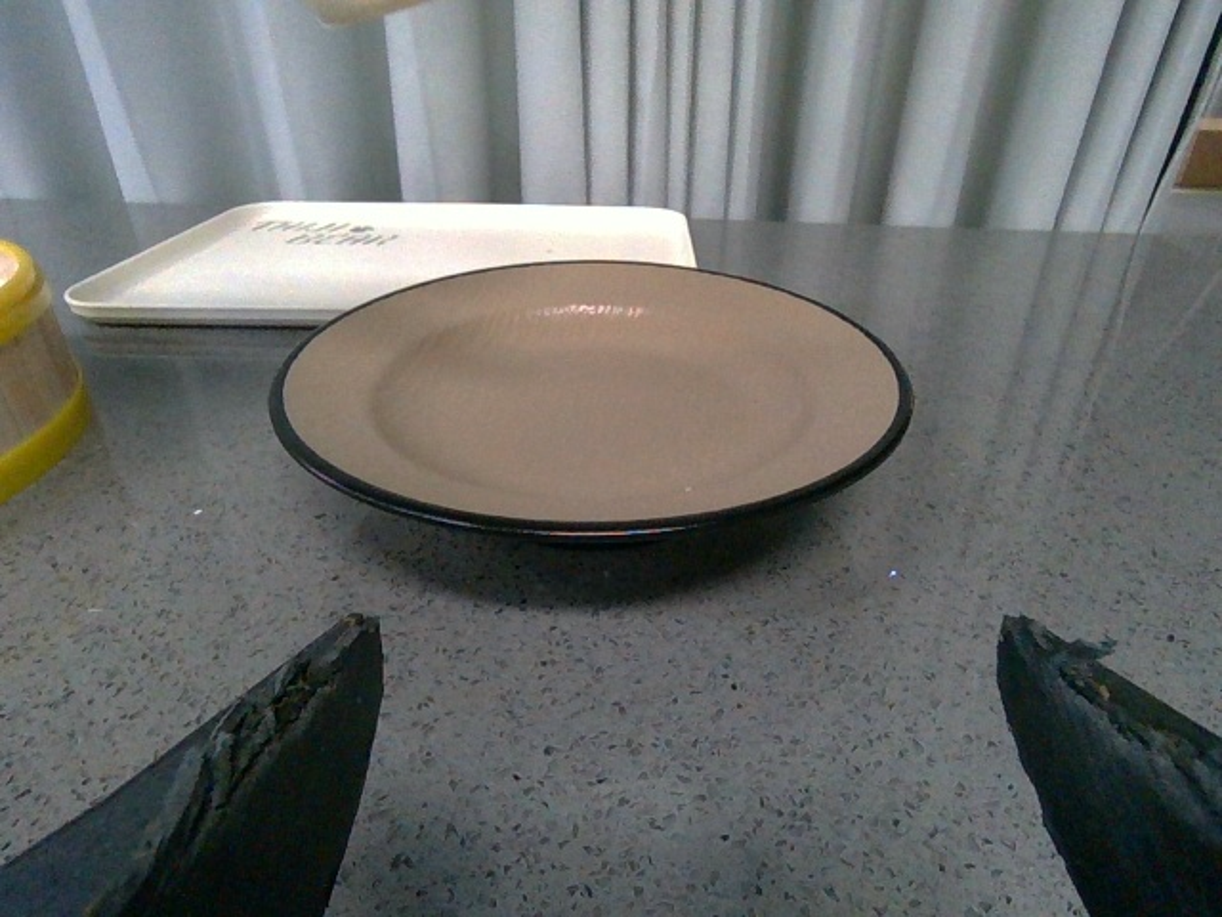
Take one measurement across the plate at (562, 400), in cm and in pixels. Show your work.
Real size ≈ 21.1 cm
Edge pixels: (270, 401), (911, 401)
Apparent size = 911 - 270 = 641 px
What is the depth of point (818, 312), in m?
0.325
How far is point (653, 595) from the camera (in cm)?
24.4
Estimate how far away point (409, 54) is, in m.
0.634
